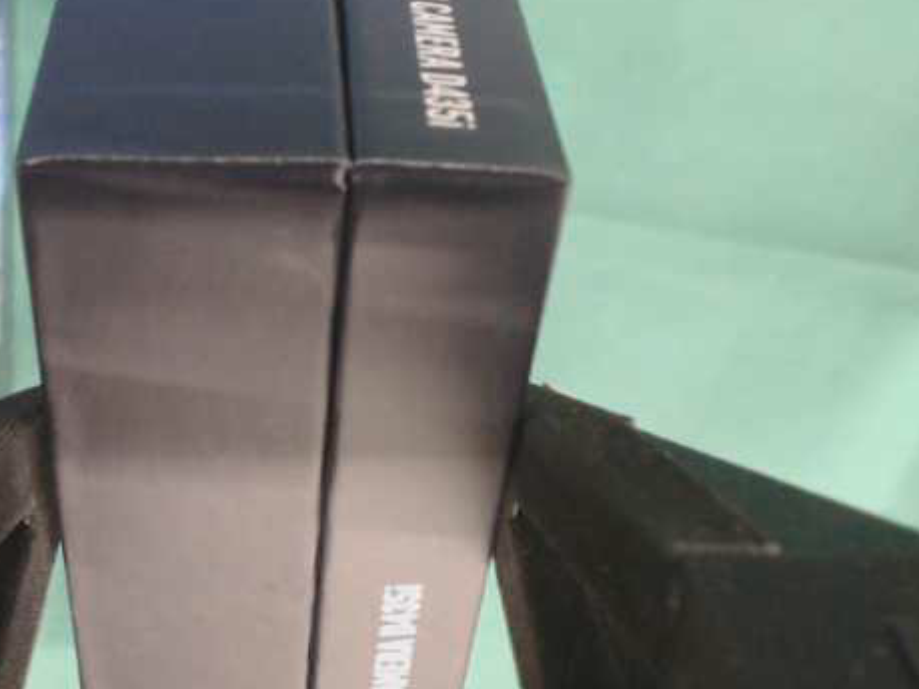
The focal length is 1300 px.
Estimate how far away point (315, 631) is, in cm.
15.1
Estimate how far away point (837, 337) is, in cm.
40.7
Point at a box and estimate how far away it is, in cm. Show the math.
Pixel: (183, 147)
Edge pixels: (37, 318), (331, 318)
Span in the image = 331 - 37 = 294 px
Actual span ≈ 2.6 cm
Depth = focal length · actual span / span in the image = 1300 · 2.6 / 294 = 11.5 cm
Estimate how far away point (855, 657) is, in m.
0.080
